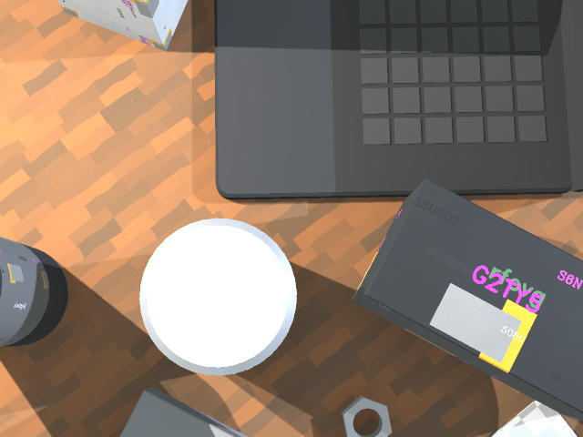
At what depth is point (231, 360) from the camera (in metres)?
0.368

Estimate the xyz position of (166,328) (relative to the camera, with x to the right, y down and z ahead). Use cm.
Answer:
(-5.8, 5.1, 37.0)

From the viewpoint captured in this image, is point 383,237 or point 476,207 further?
point 383,237

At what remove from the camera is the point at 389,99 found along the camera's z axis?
48.7cm

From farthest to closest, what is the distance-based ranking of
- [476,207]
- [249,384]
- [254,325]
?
[249,384], [476,207], [254,325]

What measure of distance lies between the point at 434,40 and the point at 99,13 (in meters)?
0.204

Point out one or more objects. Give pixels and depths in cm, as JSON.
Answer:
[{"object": "can", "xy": [218, 297], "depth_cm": 37.2}]

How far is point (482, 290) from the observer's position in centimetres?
40.6

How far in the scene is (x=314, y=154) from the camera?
48.2 cm

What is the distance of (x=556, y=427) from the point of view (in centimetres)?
47.1

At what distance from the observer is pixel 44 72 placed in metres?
0.499

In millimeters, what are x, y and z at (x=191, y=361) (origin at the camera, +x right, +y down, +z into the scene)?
(-46, 66, 368)

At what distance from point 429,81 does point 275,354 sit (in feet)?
0.625

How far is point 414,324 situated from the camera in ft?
1.356

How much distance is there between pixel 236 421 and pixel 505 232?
19.2cm

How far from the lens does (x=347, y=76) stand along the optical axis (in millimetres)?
489

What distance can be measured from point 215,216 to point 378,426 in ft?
0.523

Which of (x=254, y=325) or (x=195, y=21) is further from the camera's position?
(x=195, y=21)
